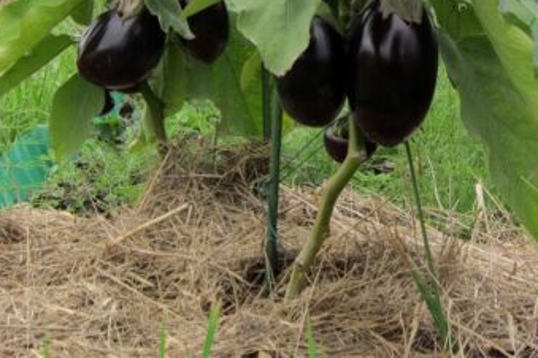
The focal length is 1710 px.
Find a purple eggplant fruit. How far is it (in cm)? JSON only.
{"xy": [392, 75], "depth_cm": 169.9}
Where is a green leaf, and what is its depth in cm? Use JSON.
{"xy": [508, 133], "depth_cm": 180.8}
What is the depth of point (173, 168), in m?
2.253
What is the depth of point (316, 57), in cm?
172.5
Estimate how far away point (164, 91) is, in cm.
216.5
